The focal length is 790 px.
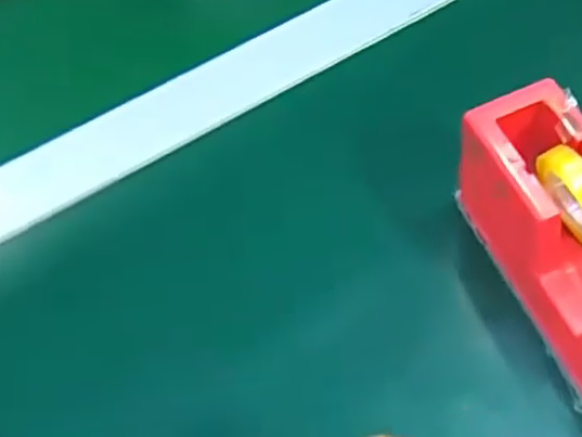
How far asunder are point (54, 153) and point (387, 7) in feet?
0.727

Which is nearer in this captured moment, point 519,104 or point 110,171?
point 519,104

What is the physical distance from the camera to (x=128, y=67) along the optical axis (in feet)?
2.874

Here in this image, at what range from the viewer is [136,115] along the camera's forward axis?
48.7 cm

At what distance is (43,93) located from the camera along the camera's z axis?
2.744ft

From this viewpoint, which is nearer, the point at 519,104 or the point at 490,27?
the point at 519,104

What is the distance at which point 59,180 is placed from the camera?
0.468 meters

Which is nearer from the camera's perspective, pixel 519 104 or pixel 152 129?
pixel 519 104

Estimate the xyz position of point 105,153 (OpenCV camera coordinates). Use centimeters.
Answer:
(-10.7, -3.8, 47.6)

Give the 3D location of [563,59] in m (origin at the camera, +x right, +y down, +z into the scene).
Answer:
(0.195, -0.115, 0.545)

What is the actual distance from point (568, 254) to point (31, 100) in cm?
62.8

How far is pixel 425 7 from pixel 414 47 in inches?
1.04

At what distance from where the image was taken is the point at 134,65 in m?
0.880

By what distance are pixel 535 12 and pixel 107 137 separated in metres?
0.292

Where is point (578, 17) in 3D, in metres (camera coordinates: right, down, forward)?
(0.201, -0.141, 0.530)

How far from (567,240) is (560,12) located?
0.764 feet

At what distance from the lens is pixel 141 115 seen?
487 mm

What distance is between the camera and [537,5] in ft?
1.699

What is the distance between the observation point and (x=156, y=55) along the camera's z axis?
879 millimetres

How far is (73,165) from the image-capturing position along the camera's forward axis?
0.472 meters

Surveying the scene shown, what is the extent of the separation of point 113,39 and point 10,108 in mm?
122
